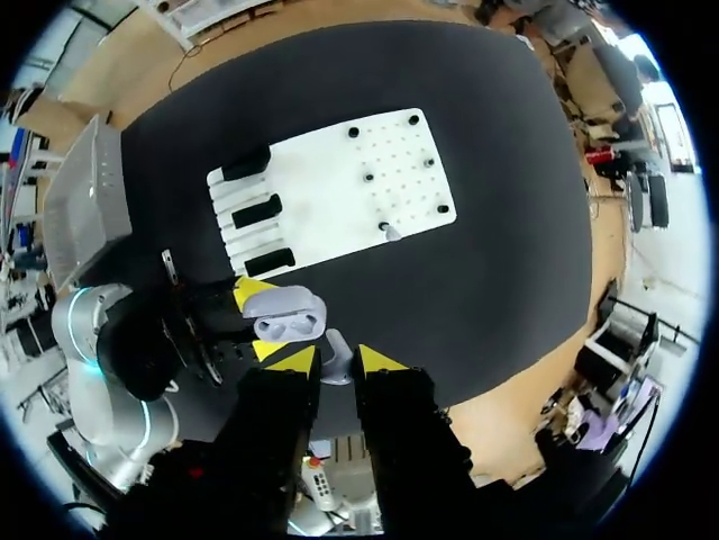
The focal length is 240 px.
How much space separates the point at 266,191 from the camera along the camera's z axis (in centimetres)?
27.0

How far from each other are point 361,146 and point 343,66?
0.132 meters

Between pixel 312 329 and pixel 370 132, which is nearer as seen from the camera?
pixel 312 329

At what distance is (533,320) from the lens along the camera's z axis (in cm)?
32.2

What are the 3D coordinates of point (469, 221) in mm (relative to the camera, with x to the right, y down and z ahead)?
(167, -56, 288)

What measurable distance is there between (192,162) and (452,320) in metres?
0.437

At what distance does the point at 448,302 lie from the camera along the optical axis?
1.014ft

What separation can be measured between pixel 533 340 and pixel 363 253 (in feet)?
1.226

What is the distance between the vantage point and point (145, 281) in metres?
0.294

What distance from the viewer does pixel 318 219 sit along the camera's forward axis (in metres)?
0.279

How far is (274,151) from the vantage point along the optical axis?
260 millimetres

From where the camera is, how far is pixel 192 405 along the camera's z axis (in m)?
0.342

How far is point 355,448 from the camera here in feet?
1.649

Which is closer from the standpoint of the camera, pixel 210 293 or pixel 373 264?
pixel 210 293

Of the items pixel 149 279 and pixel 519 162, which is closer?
pixel 519 162

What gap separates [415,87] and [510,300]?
1.157ft

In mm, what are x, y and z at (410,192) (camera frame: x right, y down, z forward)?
(79, -85, 275)
